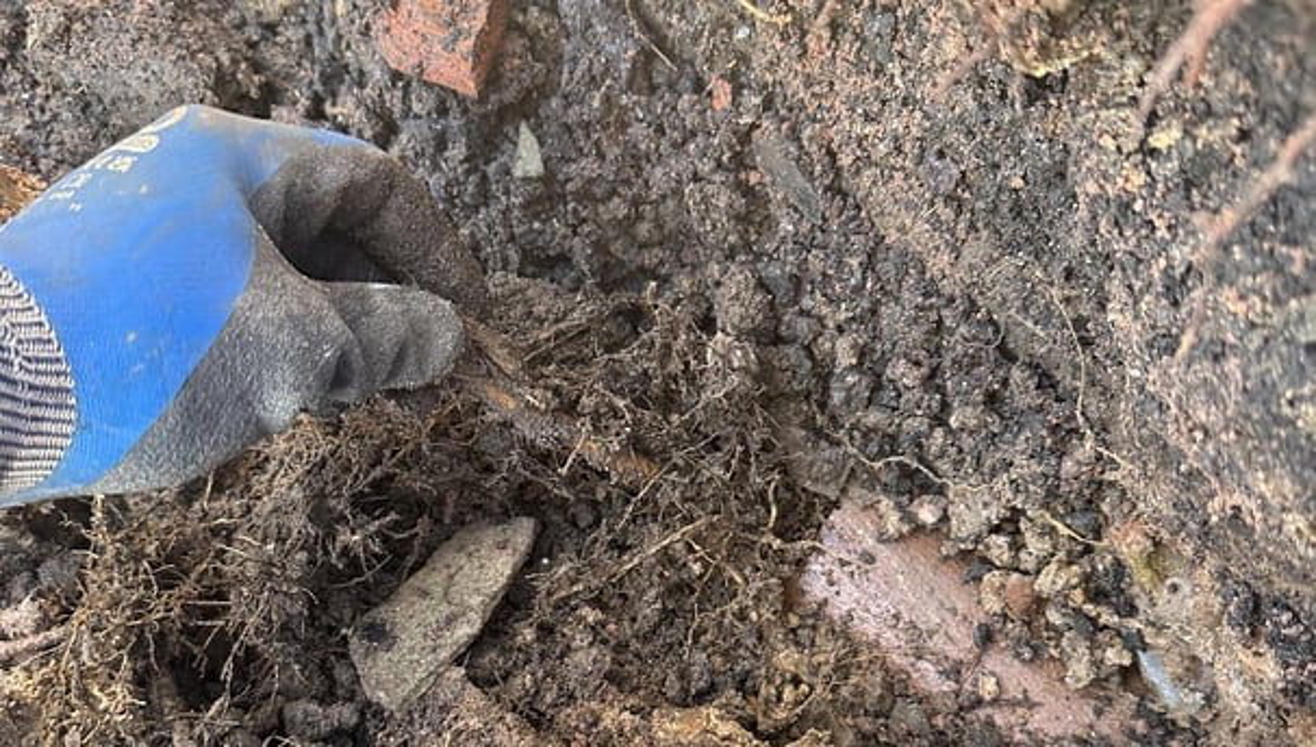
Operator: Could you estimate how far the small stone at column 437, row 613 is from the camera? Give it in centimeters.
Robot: 50.0
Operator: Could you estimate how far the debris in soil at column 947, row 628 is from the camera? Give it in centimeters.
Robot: 49.2
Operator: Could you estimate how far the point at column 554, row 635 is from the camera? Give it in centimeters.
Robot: 49.8
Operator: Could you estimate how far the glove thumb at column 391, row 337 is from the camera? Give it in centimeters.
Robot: 44.4
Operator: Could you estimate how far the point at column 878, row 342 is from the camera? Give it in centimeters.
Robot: 49.5
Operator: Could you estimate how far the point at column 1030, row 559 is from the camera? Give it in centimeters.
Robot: 48.3
